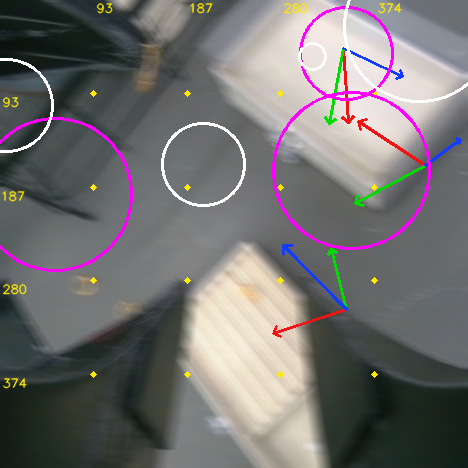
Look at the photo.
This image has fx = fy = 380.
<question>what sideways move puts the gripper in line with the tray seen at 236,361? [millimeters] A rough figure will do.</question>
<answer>15 millimetres left.</answer>
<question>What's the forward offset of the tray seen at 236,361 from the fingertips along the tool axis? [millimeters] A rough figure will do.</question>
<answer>Roughly 72 millimetres.</answer>
